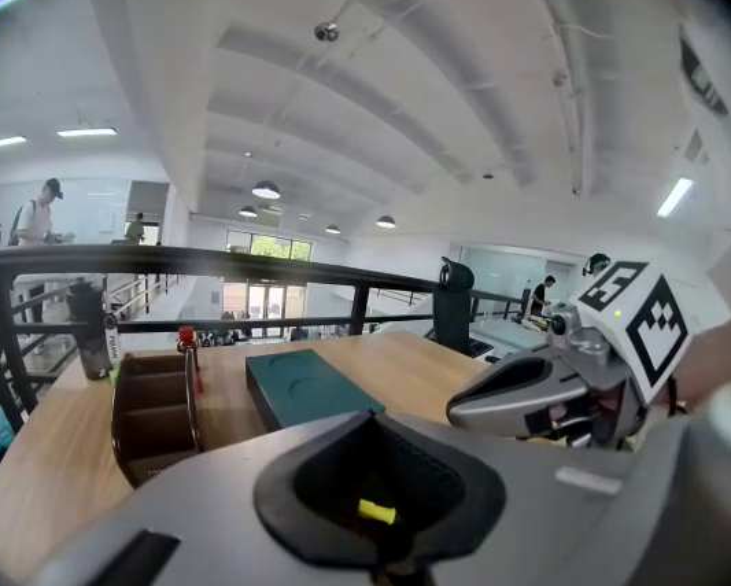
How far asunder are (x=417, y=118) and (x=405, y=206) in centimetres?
304.4

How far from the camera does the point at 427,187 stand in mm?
5549

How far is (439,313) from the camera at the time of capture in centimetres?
96.8

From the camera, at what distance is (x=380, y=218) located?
5.406m

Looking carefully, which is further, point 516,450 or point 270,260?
point 270,260

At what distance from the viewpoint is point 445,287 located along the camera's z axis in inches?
40.26

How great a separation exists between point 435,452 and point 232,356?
1.905 ft

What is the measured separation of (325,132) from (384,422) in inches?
197.63

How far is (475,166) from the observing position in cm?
407.7

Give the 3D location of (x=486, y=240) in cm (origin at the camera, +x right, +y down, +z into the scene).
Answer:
(286.1, -127.6, 450.2)

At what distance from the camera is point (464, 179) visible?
4598 mm

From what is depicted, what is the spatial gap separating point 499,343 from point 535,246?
389.6 cm

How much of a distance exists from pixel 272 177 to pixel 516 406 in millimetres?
6798

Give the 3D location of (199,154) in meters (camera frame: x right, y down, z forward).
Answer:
(-3.785, -3.279, 3.554)

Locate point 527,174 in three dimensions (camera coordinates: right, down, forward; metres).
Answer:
(3.420, -2.576, 3.470)

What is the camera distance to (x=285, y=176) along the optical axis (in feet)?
17.205

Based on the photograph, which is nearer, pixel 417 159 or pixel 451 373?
pixel 451 373

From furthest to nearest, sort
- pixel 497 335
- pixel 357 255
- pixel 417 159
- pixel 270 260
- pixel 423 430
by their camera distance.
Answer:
pixel 357 255
pixel 417 159
pixel 497 335
pixel 270 260
pixel 423 430

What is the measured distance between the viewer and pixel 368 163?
459.7 cm

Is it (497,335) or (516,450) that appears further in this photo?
(497,335)

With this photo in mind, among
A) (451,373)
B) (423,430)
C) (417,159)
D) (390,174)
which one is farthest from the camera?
(390,174)

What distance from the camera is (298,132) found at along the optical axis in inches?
140.40

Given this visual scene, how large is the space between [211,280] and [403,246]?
6.278 m
